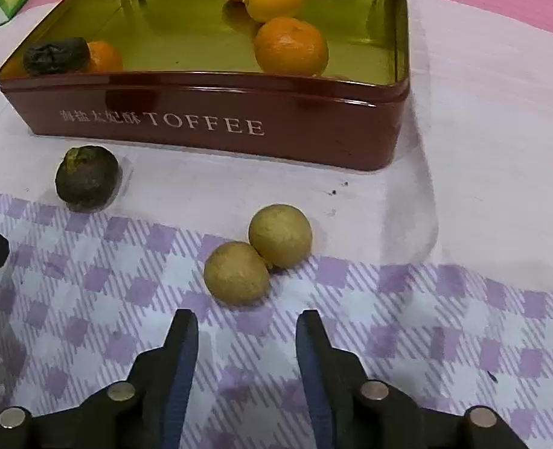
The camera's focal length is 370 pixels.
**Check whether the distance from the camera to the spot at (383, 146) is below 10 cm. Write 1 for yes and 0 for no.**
0

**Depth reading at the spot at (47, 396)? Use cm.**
12.9 cm

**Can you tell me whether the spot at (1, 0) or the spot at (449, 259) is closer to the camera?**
The spot at (449, 259)

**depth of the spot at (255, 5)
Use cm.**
21.4 cm

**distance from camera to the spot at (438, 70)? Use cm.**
20.2 cm

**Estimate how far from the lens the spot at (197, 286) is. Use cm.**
15.1 cm

